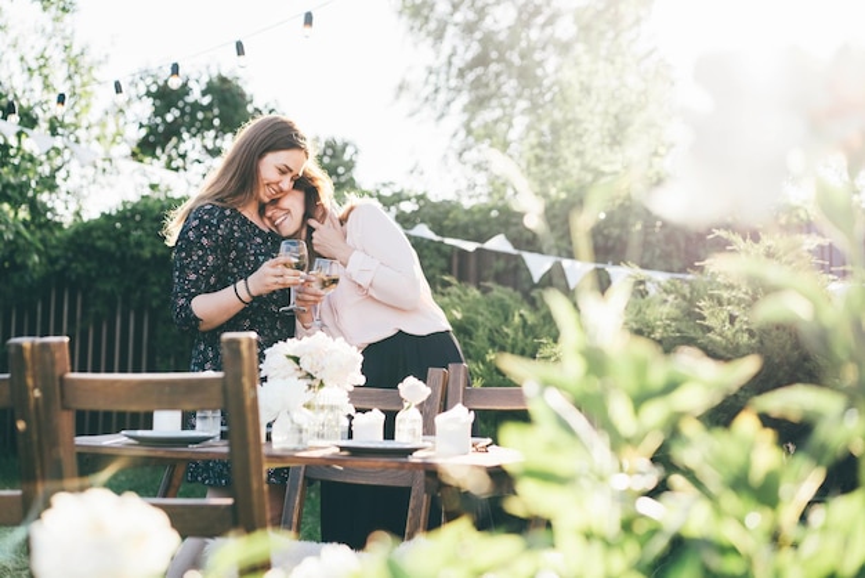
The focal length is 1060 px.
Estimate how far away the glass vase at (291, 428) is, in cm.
227.5
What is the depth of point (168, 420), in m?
2.533
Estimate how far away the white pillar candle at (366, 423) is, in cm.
239.8
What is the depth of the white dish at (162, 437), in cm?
226.6
